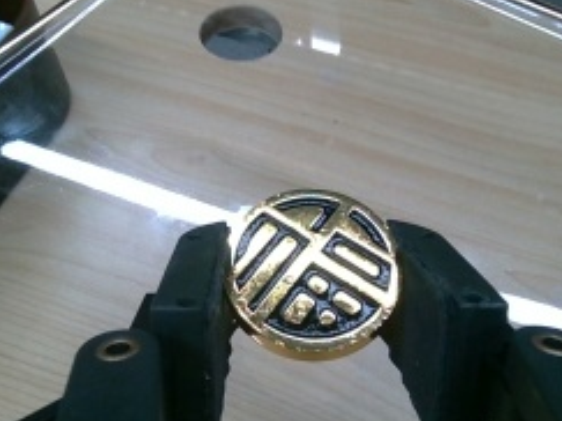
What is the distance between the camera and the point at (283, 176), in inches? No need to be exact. roughly 10 inches
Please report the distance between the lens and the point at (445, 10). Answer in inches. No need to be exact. roughly 13 inches
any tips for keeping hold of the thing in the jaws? Keep steady, moderate pressure on both sides of the rim so the smooth metallic piece doesn't slip or get scratched.
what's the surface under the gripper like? It's a light wood-grain tabletop with a shiny, reflective clear cover and a round hole in it.
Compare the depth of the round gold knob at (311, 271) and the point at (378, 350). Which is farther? the point at (378, 350)
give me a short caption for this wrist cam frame Gripper holding an ornate round piece
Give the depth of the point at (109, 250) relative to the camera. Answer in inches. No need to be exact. roughly 9 inches
